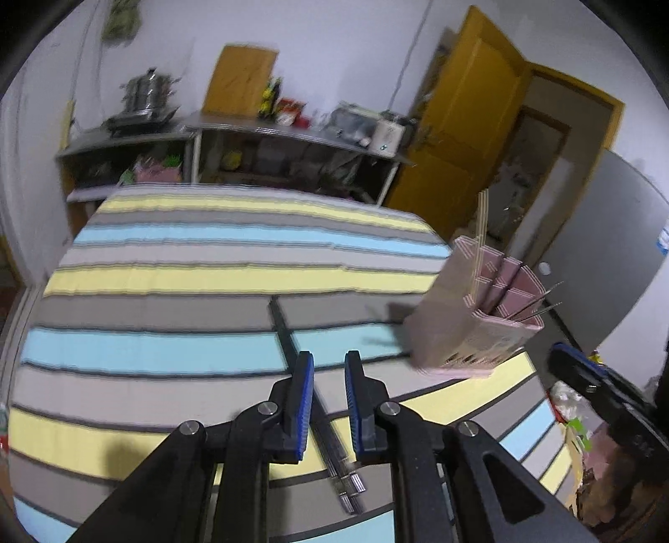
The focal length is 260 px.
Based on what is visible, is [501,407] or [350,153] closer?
[501,407]

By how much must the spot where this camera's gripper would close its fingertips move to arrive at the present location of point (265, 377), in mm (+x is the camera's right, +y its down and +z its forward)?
(-62, 46, 99)

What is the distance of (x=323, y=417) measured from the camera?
0.22m

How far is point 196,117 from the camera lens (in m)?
0.90

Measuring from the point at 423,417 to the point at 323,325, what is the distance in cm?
15.6

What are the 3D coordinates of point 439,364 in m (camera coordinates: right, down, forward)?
(0.127, 0.085, 0.274)

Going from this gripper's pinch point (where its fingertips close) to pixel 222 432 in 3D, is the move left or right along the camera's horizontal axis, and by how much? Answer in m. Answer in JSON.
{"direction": "left", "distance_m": 0.035}

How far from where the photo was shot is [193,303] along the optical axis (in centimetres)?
26.0

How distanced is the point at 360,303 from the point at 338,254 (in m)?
0.10

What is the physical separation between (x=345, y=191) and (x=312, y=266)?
1.33 m

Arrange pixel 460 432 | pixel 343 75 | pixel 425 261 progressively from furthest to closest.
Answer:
pixel 343 75 → pixel 425 261 → pixel 460 432

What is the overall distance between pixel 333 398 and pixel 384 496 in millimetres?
110

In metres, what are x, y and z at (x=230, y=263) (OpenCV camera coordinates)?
(-0.134, -0.037, 0.322)

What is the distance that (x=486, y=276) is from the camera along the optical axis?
11.53 inches

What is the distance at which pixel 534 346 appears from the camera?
895 mm

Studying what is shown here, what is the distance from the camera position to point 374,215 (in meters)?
0.58

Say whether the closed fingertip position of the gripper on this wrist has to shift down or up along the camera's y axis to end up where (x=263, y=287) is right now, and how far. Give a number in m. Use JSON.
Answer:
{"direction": "up", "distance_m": 0.041}

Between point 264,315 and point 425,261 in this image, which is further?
point 425,261

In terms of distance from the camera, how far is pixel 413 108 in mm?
1397

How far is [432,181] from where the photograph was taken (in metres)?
1.49

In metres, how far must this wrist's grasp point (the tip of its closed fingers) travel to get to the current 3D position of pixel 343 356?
0.15

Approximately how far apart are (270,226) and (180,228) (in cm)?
14.9

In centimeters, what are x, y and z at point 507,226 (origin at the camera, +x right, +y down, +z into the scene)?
(263.9, -98.8, 310.4)

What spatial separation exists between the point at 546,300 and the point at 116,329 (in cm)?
133.8

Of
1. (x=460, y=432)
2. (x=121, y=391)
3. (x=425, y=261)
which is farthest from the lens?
(x=425, y=261)

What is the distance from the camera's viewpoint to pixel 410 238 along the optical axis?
1.791 ft
